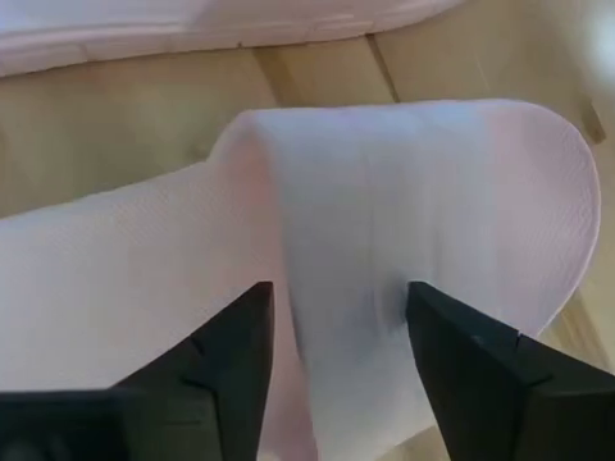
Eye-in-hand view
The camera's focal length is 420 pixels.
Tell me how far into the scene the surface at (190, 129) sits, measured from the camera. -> Roughly 14.5 centimeters from the viewpoint.
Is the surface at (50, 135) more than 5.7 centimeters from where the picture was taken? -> Yep.
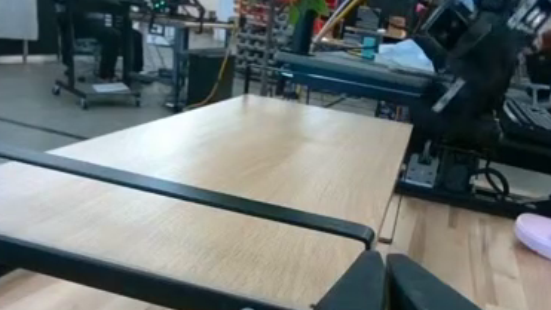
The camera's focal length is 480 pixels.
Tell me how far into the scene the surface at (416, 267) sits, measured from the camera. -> Roughly 9.0 centimeters from the viewpoint.
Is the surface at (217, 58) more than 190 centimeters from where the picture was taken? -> Yep.
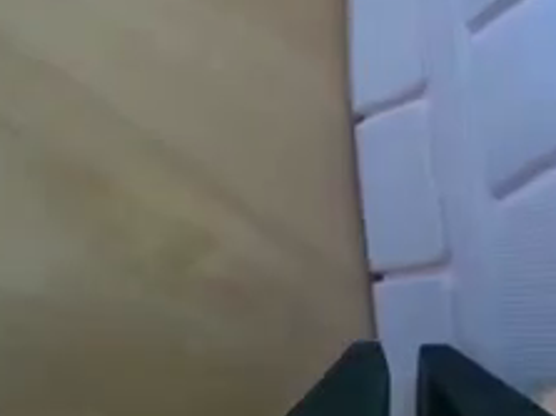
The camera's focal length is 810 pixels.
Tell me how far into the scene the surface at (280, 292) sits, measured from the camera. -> Roughly 11.1 centimeters from the viewpoint.
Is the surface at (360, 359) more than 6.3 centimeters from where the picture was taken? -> Yep.
